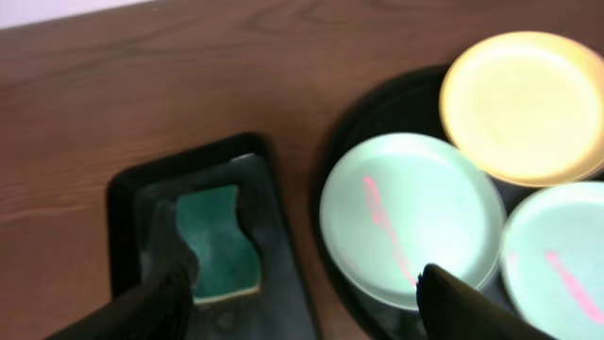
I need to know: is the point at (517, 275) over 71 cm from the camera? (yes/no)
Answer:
No
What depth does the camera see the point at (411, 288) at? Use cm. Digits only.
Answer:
30.7
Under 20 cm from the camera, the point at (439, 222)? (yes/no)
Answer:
No
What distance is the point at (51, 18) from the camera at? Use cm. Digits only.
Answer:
50.5
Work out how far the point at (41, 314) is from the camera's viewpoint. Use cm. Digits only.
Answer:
33.1
